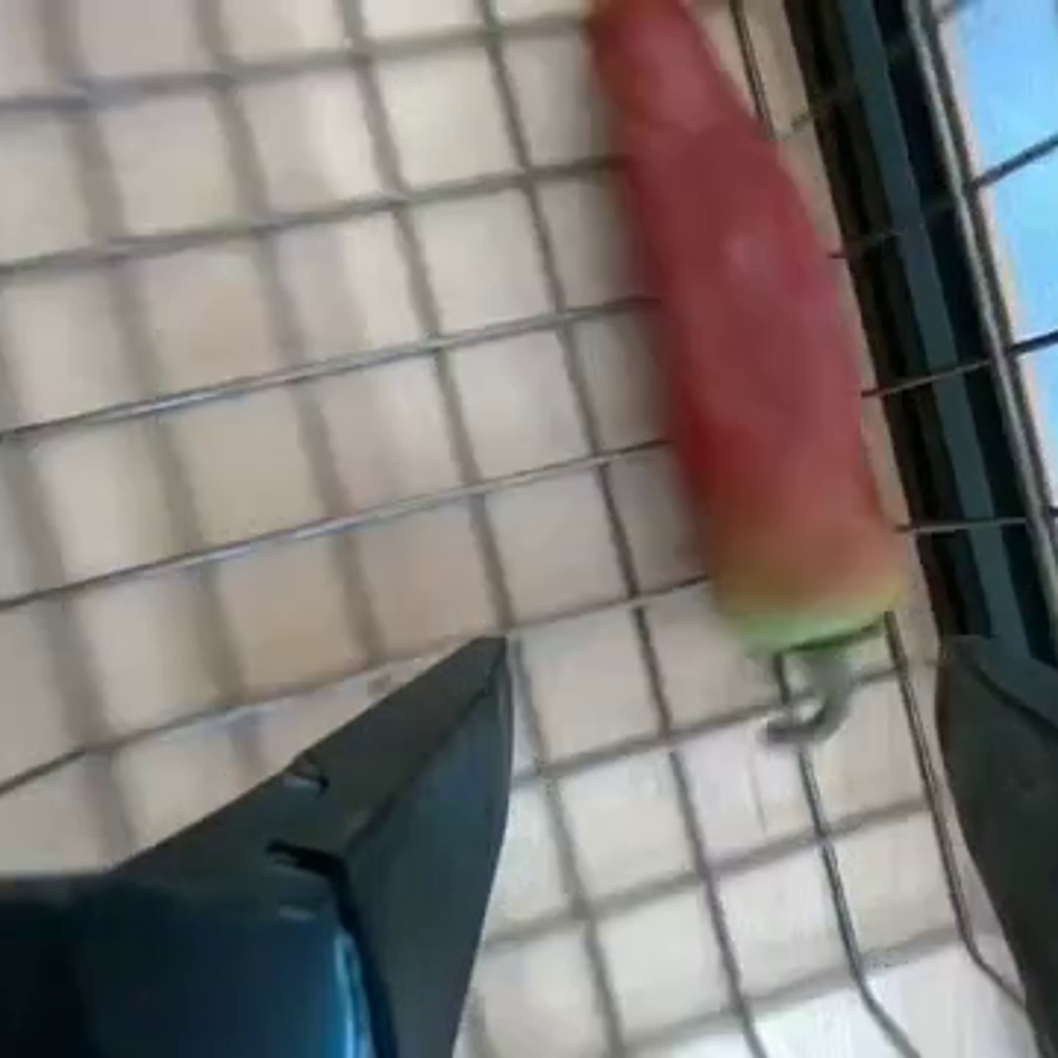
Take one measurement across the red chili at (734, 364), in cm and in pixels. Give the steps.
Actual size ≈ 3.4 cm
Edge pixels: (659, 384), (853, 335)
Size in the image = √((853 − 659)² + (384 − 335)²) = 200 px
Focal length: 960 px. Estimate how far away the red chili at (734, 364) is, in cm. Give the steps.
Depth = focal length × actual size / size in the image = 960 × 3.4 / 200 = 16.3 cm
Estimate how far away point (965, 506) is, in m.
0.183
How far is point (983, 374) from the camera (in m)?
0.180
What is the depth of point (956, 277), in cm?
17.9
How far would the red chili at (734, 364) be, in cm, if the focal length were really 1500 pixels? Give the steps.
Depth = focal length × actual size / size in the image = 1500 × 3.4 / 200 = 25.5 cm
